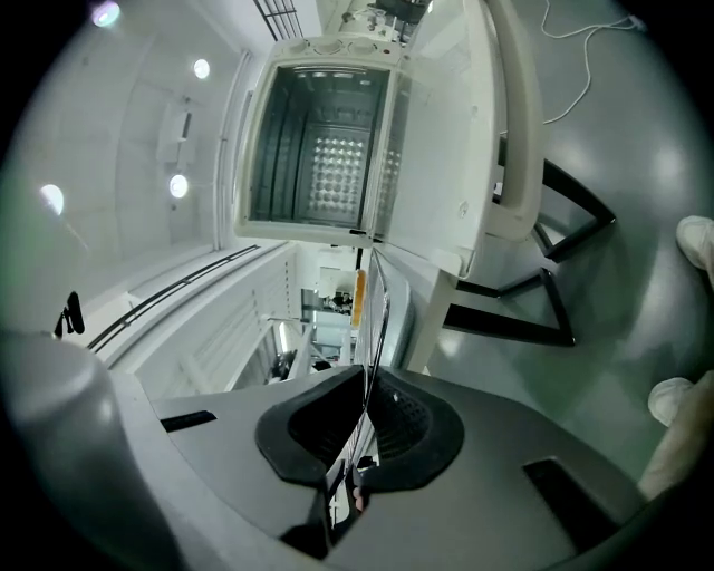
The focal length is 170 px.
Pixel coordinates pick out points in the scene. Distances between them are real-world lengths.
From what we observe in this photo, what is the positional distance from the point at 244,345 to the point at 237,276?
1.417 metres

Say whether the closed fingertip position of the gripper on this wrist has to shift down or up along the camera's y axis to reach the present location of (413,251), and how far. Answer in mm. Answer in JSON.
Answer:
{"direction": "up", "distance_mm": 81}

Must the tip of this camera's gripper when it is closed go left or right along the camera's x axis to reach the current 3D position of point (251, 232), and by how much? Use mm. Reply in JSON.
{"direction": "left", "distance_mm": 184}

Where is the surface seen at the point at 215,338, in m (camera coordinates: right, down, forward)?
(-2.171, 0.775, 1.944)

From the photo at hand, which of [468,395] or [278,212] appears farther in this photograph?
[278,212]

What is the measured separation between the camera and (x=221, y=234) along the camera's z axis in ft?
12.736

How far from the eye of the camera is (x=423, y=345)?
0.347 feet

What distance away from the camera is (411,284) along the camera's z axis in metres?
0.137

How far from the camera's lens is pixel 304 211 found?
461 mm

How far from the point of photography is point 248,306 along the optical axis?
2825mm

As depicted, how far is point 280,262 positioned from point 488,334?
13.649 feet

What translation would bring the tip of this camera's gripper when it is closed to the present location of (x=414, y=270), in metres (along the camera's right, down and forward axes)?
(0.048, -0.066, 0.029)

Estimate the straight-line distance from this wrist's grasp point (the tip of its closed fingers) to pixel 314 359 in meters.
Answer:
2.142

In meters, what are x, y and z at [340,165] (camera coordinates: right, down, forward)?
(-0.067, -0.346, 0.424)

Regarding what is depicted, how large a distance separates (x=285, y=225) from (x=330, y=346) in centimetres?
587.9

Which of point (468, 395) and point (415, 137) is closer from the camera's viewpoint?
point (468, 395)

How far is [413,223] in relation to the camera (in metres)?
0.139

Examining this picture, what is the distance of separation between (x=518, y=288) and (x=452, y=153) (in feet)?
2.750

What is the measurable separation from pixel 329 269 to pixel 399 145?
4273 mm

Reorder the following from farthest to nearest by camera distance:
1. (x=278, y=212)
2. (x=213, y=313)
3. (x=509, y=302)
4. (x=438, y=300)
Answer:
(x=213, y=313) > (x=509, y=302) > (x=278, y=212) > (x=438, y=300)

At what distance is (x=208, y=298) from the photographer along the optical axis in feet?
5.245

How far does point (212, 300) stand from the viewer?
1.609m

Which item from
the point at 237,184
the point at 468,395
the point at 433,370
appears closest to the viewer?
the point at 468,395

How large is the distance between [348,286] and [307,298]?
1.563m

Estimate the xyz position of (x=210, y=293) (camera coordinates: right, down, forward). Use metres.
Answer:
(-1.929, 0.103, 1.685)

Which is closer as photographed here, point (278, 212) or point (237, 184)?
point (237, 184)

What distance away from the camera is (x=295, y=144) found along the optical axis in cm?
33.9
